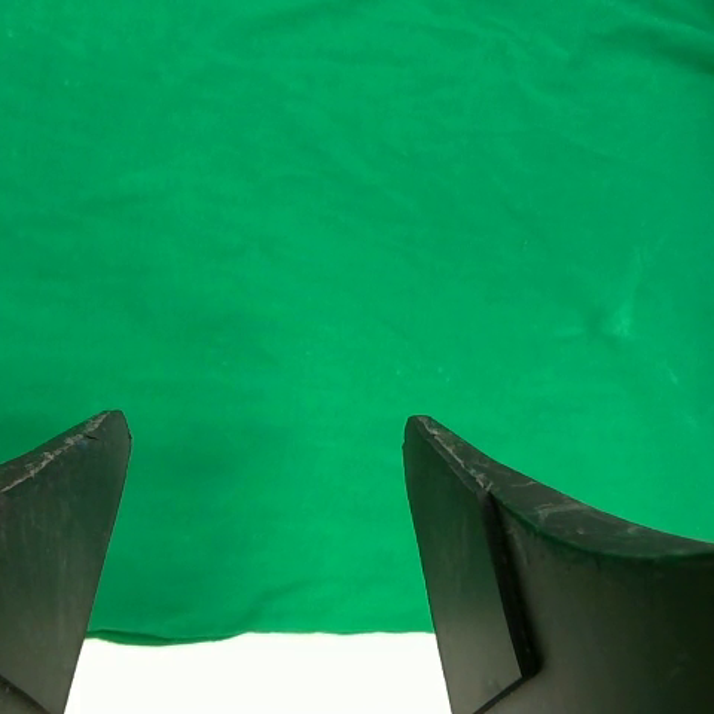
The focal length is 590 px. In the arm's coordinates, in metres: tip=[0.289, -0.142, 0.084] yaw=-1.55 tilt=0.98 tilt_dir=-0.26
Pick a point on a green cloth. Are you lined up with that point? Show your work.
Green cloth: pixel (275, 229)
Where the gripper would land if it went straight down: (198, 416)
Offset right in the image ≈ 0.029 m
Offset up in the image ≈ 0.071 m
Image right, in the arm's axes = (cos(yaw), sin(yaw)) = (cos(-1.55), sin(-1.55)) = (0.021, -1.000)
Image up, in the arm's axes = (-sin(yaw), cos(yaw)) = (1.000, 0.021)
Move = offset right × image right + offset up × image up = 0.029 × (0.021, -1.000) + 0.071 × (1.000, 0.021) = (0.072, -0.028) m
New position = tip + move = (0.289, -0.142) + (0.072, -0.028) = (0.361, -0.170) m
Length of the move = √(0.072² + (-0.028)²) = 0.077 m
Lined up (within 0.02 m)? 0.077 ≥ 0.02, so no
